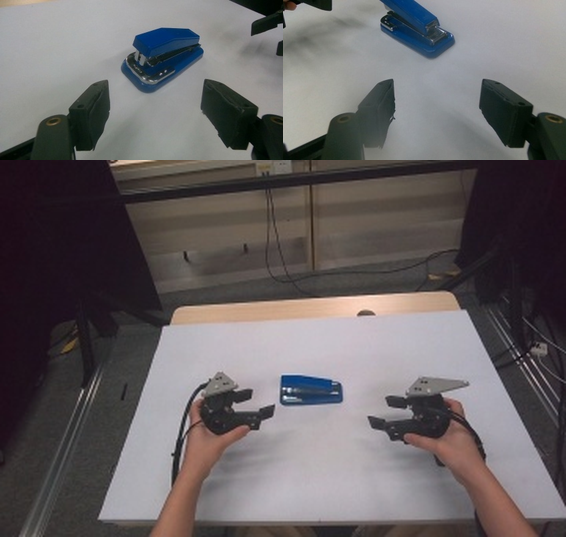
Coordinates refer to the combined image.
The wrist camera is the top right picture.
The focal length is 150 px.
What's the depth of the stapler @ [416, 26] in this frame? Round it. It's about 19 centimeters away.
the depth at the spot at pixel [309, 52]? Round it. That's 24 centimeters.
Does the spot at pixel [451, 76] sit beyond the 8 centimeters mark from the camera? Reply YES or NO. YES
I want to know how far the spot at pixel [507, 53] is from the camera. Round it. Depth: 17 centimeters.
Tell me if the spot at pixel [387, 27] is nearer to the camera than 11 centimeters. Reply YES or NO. NO
